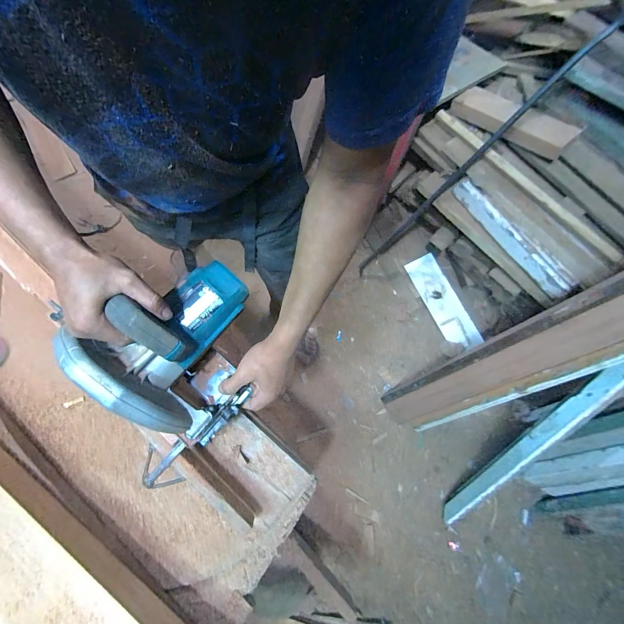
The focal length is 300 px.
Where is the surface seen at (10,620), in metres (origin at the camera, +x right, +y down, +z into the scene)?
(-0.393, 0.400, 0.390)

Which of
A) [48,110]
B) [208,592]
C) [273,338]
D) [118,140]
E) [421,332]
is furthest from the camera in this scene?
[421,332]

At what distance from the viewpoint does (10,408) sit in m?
0.53

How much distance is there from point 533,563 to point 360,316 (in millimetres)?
978

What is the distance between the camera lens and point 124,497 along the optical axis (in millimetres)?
516

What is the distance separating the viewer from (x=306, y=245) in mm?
387

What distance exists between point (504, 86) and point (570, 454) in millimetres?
1234

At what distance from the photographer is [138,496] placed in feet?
1.71

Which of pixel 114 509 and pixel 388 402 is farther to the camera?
pixel 388 402

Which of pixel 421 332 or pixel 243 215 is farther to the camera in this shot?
pixel 421 332

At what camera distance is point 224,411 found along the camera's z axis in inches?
17.58

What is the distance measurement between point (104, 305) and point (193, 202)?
0.635 feet

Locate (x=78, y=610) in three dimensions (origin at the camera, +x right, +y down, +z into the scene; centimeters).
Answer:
(-30.6, 38.7, 39.3)

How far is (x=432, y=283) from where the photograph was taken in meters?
1.26

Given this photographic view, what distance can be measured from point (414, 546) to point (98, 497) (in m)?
0.97

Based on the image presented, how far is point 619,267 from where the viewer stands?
0.87 metres

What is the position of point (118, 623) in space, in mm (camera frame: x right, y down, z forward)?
(-253, 405, 395)

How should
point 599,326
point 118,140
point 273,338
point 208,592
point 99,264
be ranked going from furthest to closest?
point 599,326
point 208,592
point 273,338
point 99,264
point 118,140

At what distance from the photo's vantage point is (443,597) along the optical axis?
0.96 metres

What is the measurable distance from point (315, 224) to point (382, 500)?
104.8cm

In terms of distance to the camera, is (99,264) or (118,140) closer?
(118,140)

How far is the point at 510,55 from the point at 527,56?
0.06 m

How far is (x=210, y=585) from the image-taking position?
1.636 ft
